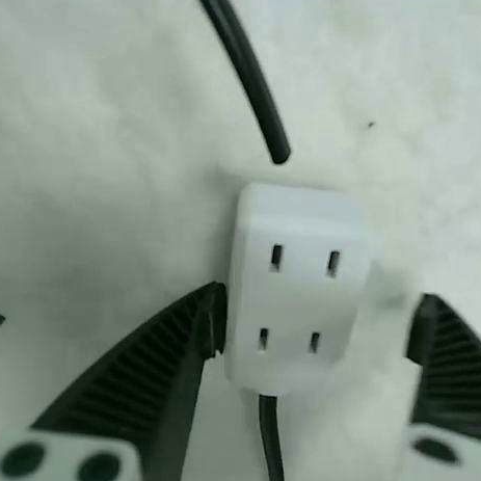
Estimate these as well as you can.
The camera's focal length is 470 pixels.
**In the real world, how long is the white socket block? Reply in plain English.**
It comes to about 2.5 inches.

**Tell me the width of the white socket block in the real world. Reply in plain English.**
It measures about 1.4 inches.

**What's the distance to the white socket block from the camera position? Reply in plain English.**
It's 5.1 inches away.

